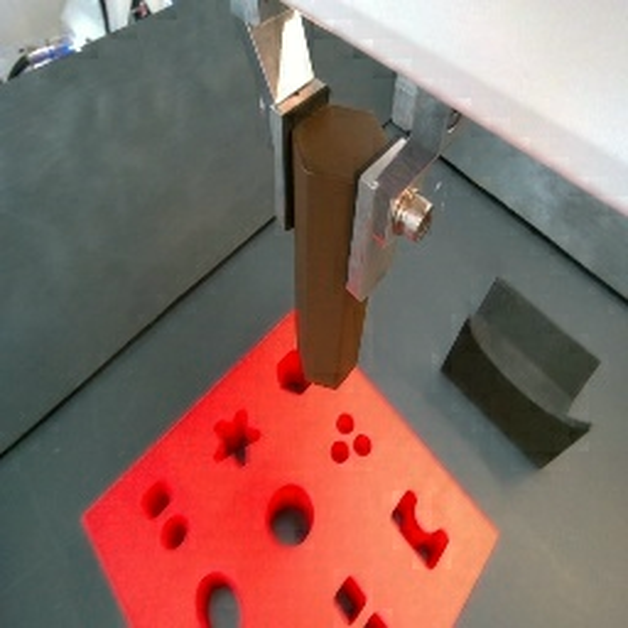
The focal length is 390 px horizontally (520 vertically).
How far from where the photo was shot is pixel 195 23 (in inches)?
16.52

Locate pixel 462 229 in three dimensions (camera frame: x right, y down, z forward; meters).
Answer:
(0.211, -0.089, 0.519)

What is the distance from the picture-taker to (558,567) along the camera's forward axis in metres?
0.337

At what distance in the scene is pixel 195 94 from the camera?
42.8 centimetres

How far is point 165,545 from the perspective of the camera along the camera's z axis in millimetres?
285

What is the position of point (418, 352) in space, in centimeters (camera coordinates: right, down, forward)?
(12.5, 3.0, 42.9)

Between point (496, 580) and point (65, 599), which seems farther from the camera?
point (496, 580)

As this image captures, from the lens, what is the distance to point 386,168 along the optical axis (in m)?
0.114

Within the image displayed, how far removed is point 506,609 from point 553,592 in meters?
0.045

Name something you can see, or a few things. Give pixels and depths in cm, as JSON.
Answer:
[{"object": "red block", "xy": [271, 479], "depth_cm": 30.9}]

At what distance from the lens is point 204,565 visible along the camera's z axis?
0.916 ft

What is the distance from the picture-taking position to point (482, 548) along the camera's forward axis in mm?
294

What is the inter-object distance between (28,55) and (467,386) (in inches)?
25.69

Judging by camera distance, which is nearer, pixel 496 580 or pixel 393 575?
pixel 393 575

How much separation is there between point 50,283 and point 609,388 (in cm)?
58.7

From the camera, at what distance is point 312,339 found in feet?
0.576

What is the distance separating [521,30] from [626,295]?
54.3 cm

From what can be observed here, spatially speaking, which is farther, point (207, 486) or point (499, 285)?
point (499, 285)
